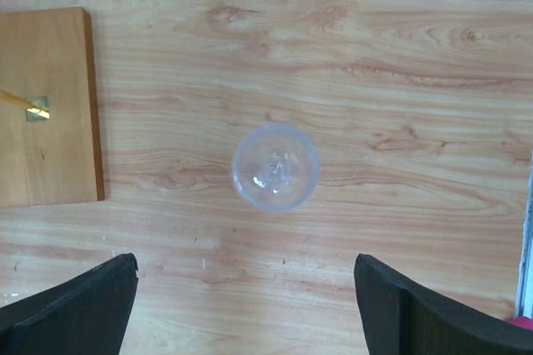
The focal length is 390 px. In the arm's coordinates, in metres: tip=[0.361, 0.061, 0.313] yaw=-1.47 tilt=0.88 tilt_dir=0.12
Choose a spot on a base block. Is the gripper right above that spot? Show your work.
Base block: at (39, 108)
Where the gripper would land: (260, 234)
Offset right in the picture ≈ -0.239 m
Offset up in the picture ≈ 0.138 m
Picture right, in the arm's axes = (cos(yaw), sin(yaw)) = (cos(-1.47), sin(-1.47)) = (0.101, -0.995)
Picture up, in the arm's axes = (-sin(yaw), cos(yaw)) = (0.995, 0.101)
Move = offset right × picture right + offset up × picture up = -0.239 × (0.101, -0.995) + 0.138 × (0.995, 0.101) = (0.113, 0.252) m
Goal = tip + move = (0.361, 0.061) + (0.113, 0.252) = (0.474, 0.313) m
Distance to move = √(0.113² + 0.252²) = 0.276 m
Lined up (within 0.02 m)? 0.276 ≥ 0.02, so no
